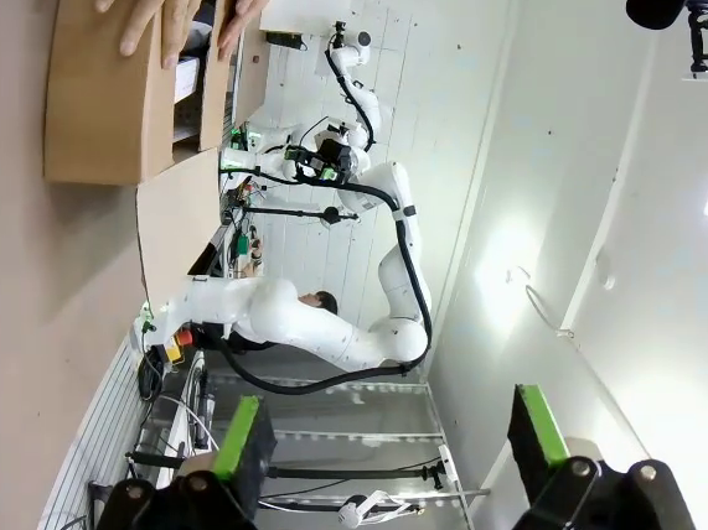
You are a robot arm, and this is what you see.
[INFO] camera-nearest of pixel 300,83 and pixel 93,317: pixel 93,317
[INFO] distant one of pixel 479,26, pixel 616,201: pixel 479,26
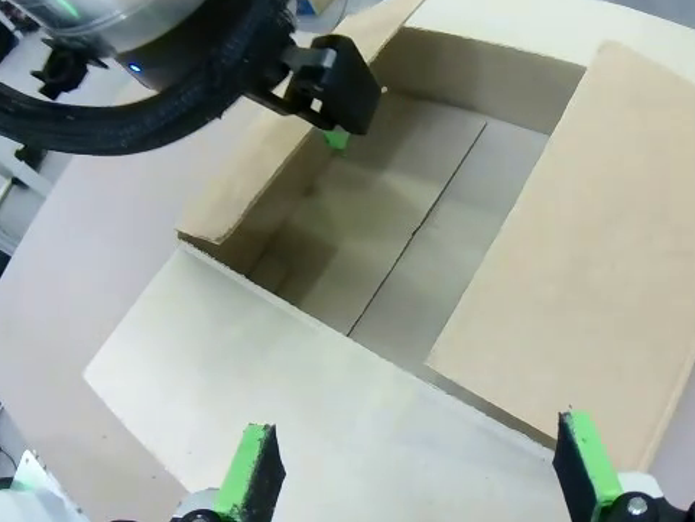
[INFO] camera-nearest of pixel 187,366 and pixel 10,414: pixel 187,366
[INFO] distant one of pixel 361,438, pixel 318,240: pixel 318,240
